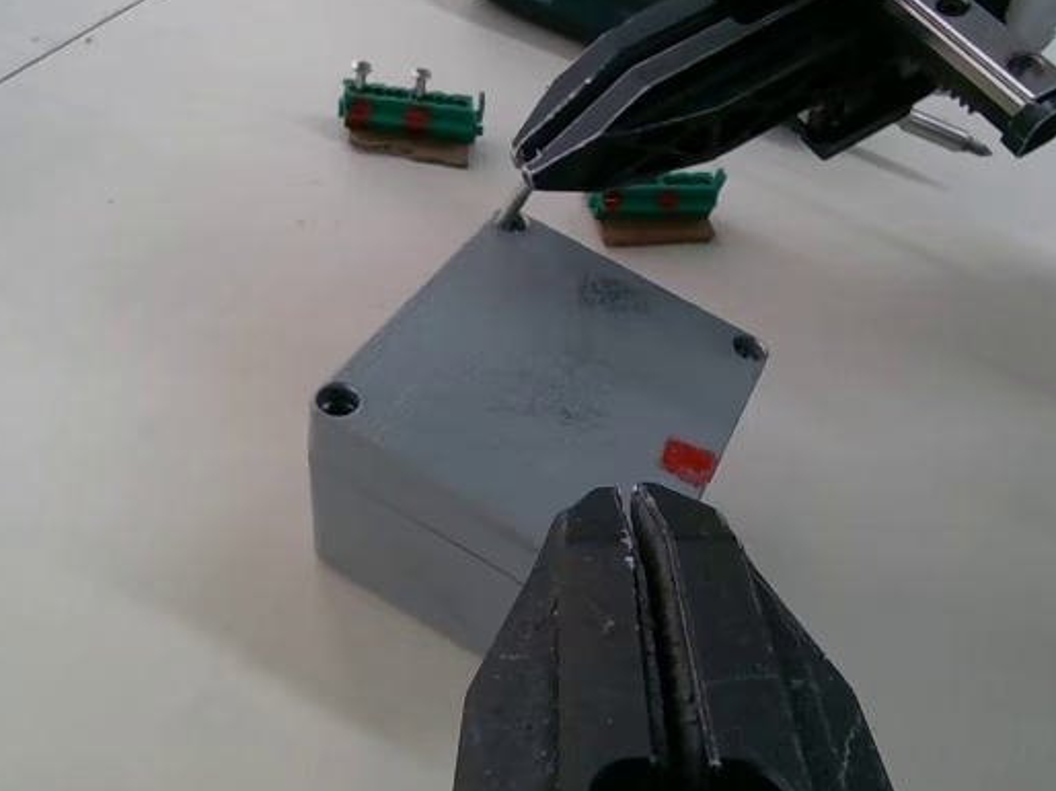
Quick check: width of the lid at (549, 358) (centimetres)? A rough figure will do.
7 cm
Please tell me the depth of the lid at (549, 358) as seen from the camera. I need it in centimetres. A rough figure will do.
16 cm
